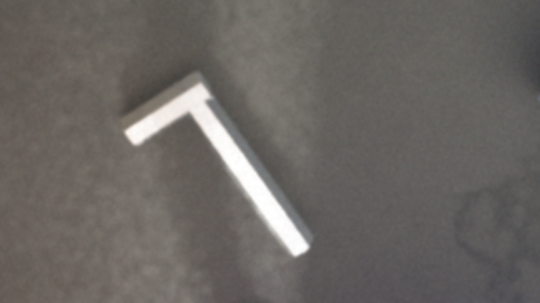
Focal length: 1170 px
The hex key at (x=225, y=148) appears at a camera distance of 19.7 cm.
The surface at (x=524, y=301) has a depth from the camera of 22.1 cm.
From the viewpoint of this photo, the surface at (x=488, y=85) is 20.2 cm away.
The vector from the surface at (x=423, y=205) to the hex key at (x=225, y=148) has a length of 3.8 cm.
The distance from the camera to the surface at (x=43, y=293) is 21.1 cm.
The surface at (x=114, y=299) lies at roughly 21.3 cm from the camera.
